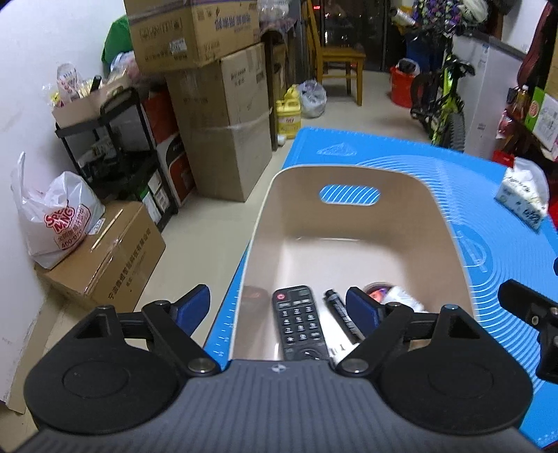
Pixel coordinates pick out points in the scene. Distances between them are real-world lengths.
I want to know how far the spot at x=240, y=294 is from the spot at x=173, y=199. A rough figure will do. Around 1018 mm.
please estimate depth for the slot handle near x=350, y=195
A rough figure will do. The camera is 416 mm from the slot handle near x=350, y=195.
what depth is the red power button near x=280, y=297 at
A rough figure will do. Somewhere near 306 mm.
